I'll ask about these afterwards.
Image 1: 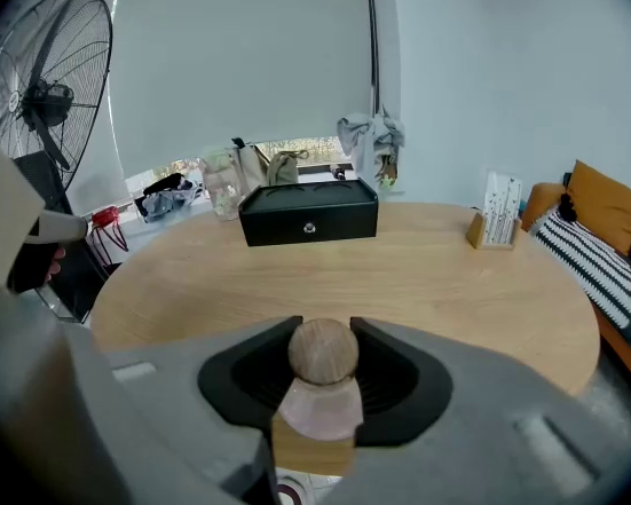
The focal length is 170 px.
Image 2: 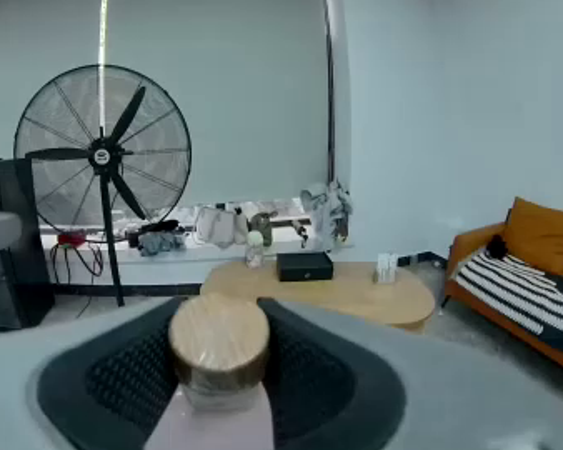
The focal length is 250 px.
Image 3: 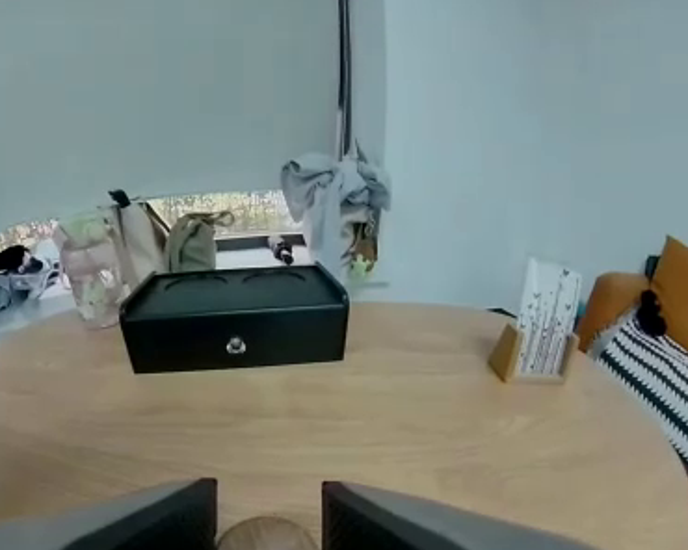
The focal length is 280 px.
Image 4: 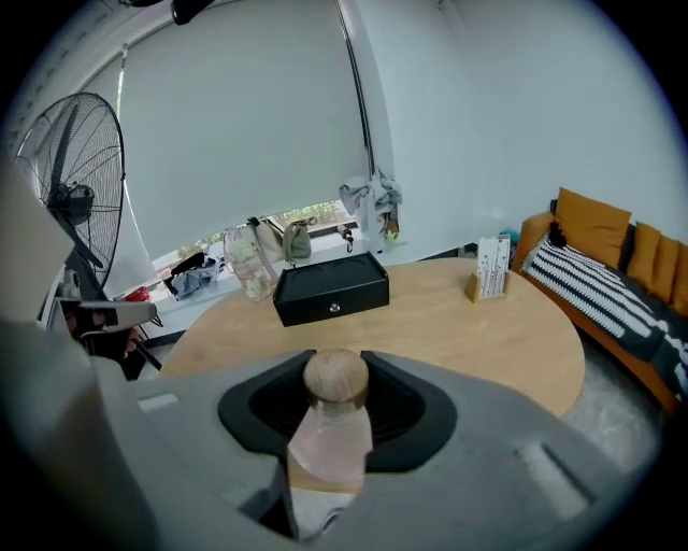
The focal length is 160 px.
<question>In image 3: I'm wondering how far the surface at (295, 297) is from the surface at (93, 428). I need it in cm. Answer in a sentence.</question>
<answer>It's about 24.3 cm.</answer>
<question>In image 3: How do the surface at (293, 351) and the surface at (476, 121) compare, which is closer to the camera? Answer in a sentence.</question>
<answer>The surface at (293, 351) is the nearer one.</answer>
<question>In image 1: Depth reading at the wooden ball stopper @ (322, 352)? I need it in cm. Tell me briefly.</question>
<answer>Maybe 8.6 cm.</answer>
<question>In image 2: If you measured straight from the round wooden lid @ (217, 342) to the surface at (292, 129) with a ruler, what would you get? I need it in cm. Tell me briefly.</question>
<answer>~189.0 cm</answer>
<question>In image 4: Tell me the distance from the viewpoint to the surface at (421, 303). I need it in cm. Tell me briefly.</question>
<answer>34.2 cm, roughly.</answer>
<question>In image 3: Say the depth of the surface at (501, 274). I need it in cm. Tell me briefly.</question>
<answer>Around 151.0 cm.</answer>
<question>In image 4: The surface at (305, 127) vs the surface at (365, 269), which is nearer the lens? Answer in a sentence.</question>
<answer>The surface at (365, 269) is nearer the lens.</answer>
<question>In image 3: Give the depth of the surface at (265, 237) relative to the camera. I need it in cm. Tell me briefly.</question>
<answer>Somewhere near 117.8 cm.</answer>
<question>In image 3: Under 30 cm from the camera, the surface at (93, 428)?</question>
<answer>yep</answer>
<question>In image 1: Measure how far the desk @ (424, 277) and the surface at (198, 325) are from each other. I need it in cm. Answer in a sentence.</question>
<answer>It comes to 30.5 cm.</answer>
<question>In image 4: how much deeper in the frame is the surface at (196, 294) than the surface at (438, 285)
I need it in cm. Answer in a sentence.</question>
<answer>It's 41.6 cm deeper.</answer>
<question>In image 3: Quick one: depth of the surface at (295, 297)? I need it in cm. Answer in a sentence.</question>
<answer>Its depth is about 30.9 cm.</answer>
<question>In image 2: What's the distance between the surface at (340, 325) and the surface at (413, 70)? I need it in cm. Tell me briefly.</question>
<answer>229.3 cm or so.</answer>
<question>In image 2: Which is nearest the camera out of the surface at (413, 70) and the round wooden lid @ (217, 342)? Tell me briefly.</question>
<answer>The round wooden lid @ (217, 342), by the look of it.</answer>
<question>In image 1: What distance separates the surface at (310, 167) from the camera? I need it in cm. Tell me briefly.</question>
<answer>Depth: 108.3 cm.</answer>
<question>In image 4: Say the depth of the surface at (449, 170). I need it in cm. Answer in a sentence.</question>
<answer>The surface at (449, 170) sits about 94.1 cm away.</answer>
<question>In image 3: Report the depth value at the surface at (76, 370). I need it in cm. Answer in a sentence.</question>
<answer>I'd estimate 22.3 cm.</answer>
